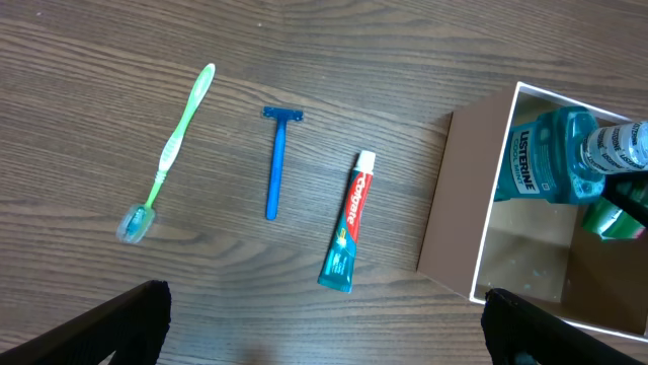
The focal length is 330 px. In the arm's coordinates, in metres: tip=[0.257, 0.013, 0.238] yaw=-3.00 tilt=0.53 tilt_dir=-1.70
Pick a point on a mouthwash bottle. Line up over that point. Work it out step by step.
Mouthwash bottle: at (563, 152)
Going straight down, the gripper lands at: (285, 228)
Offset right in the picture ≈ 0.198 m
Offset up in the picture ≈ 0.067 m
Picture right, in the arm's axes = (cos(yaw), sin(yaw)) = (cos(-3.00), sin(-3.00)) = (-0.990, -0.141)
Picture up, in the arm's axes = (-sin(yaw), cos(yaw)) = (0.141, -0.990)
Move = offset right * picture right + offset up * picture up = 0.198 * (-0.990, -0.141) + 0.067 * (0.141, -0.990) = (-0.187, -0.094) m
New position = tip + move = (0.257, 0.013) + (-0.187, -0.094) = (0.070, -0.081) m
Distance to move = sqrt((-0.187)^2 + (-0.094)^2) = 0.209 m
Already lined up (within 0.02 m)? 0.209 >= 0.02, so no
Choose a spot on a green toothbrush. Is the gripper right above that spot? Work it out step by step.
Green toothbrush: at (134, 227)
Going straight down, the gripper lands at: (285, 228)
Offset right in the picture ≈ -0.138 m
Offset up in the picture ≈ 0.003 m
Picture right, in the arm's axes = (cos(yaw), sin(yaw)) = (cos(-3.00), sin(-3.00)) = (-0.990, -0.141)
Picture up, in the arm's axes = (-sin(yaw), cos(yaw)) = (0.141, -0.990)
Move = offset right * picture right + offset up * picture up = -0.138 * (-0.990, -0.141) + 0.003 * (0.141, -0.990) = (0.137, 0.016) m
New position = tip + move = (0.257, 0.013) + (0.137, 0.016) = (0.394, 0.029) m
Distance to move = sqrt(0.137^2 + 0.016^2) = 0.138 m
Lined up (within 0.02 m)? 0.138 >= 0.02, so no
